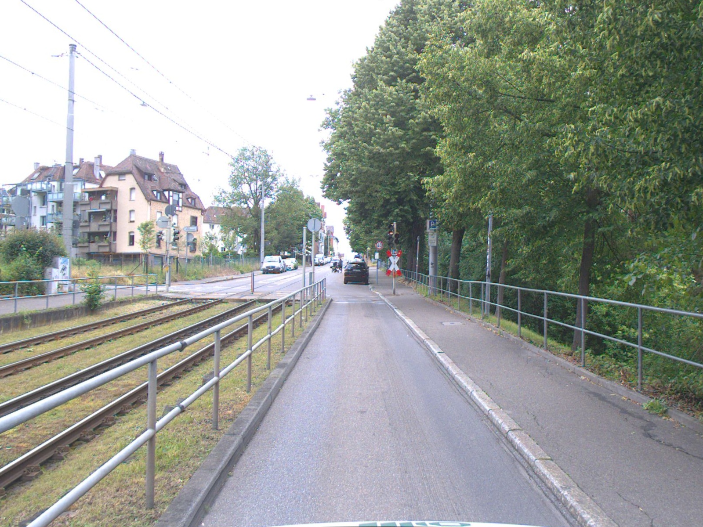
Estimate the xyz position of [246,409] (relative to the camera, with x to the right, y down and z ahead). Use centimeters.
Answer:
(-105, 140, 716)

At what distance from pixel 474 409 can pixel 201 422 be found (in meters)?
2.97

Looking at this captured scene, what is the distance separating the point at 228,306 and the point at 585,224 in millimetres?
19994

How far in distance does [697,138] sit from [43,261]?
90.4 feet

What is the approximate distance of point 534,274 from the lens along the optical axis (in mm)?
20126

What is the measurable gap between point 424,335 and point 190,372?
4.85m

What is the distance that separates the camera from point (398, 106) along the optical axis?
25.8 m

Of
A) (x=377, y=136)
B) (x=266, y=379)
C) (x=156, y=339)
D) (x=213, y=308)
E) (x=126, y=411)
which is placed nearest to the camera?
(x=266, y=379)

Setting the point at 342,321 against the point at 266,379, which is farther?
the point at 342,321

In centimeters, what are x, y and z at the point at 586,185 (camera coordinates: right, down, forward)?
(225, -71, 671)

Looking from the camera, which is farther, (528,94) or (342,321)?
(342,321)

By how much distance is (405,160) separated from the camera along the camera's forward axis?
2526cm

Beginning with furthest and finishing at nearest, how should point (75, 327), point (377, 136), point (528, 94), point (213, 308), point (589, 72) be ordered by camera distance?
point (213, 308) → point (377, 136) → point (75, 327) → point (528, 94) → point (589, 72)

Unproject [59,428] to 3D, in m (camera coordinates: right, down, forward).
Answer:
(-3.84, 2.07, 9.52)

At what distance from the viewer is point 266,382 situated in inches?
350

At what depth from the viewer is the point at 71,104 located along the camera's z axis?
3280 cm

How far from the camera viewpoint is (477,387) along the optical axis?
28.7 ft

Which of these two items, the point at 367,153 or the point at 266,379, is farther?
the point at 367,153

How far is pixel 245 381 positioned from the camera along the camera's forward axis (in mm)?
9152

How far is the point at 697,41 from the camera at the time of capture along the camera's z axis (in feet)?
15.5

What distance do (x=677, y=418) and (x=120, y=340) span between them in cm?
1503

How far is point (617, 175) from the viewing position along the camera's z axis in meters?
5.85

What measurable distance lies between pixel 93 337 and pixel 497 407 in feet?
46.7
